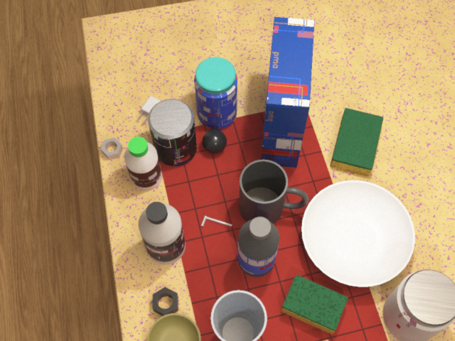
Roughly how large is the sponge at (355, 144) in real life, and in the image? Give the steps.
True size ≈ 11.1 cm
Opposite edges: (349, 172), (364, 112)
Size in pixels = √((364 - 349)² + (172 - 112)²) = 62 px
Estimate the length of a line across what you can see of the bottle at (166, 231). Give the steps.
True size ≈ 6.0 cm
Opposite edges: (142, 237), (182, 228)
Size in pixels = √((182 - 142)² + (237 - 228)²) = 41 px
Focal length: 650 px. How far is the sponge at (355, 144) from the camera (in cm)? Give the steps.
Depth = focal length · true size / size in pixels = 650 · 11.1 / 62 = 116.4 cm
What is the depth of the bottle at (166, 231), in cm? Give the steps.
Depth = focal length · true size / size in pixels = 650 · 6.0 / 41 = 95.1 cm
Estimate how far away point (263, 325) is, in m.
0.90
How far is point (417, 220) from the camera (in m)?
1.08
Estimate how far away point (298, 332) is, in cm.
99.8
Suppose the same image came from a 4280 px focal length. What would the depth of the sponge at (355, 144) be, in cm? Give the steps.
Depth = focal length · true size / size in pixels = 4280 · 11.1 / 62 = 766.3 cm
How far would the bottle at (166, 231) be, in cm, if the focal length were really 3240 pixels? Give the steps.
Depth = focal length · true size / size in pixels = 3240 · 6.0 / 41 = 474.1 cm
